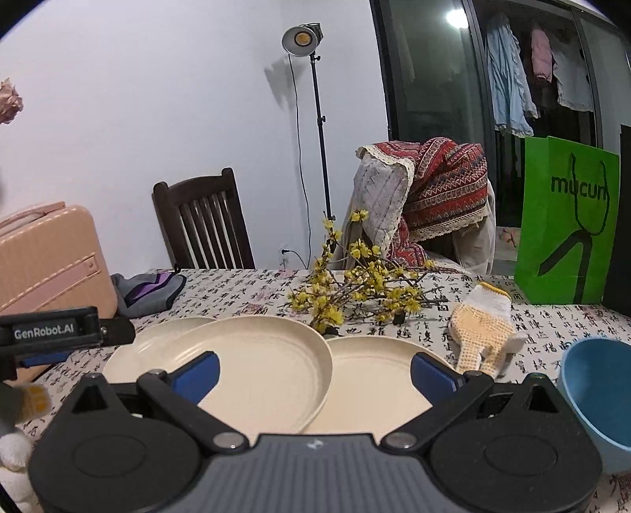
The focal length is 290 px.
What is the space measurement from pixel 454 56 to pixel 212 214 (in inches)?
71.10

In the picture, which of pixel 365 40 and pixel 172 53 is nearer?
pixel 172 53

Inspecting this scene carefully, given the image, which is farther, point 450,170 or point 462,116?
point 462,116

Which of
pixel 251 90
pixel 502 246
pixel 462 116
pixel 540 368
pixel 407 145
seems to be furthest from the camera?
pixel 502 246

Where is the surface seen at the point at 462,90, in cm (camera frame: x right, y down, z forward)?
(94.8, -126.1, 141.9)

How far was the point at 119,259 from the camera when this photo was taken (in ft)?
2.175

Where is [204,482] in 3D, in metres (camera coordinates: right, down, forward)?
(-0.020, 0.035, 0.041)

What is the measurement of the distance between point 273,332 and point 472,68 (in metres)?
2.049

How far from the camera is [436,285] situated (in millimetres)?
503

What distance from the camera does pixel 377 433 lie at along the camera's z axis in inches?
9.58

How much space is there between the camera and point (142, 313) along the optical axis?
502 mm

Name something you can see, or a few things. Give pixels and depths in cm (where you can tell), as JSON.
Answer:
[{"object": "green paper bag", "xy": [564, 220], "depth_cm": 32.9}, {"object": "light stand", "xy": [323, 145], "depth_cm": 153.3}, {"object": "knitted work glove", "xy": [481, 331], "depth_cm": 33.2}, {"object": "table", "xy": [244, 283], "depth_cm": 59.4}, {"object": "blue bowl", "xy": [595, 394]}]

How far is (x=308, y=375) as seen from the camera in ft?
0.920

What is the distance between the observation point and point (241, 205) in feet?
3.741

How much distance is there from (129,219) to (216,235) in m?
0.375

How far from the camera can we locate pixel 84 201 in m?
0.535

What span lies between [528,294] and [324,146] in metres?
1.419

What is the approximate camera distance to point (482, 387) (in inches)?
2.95
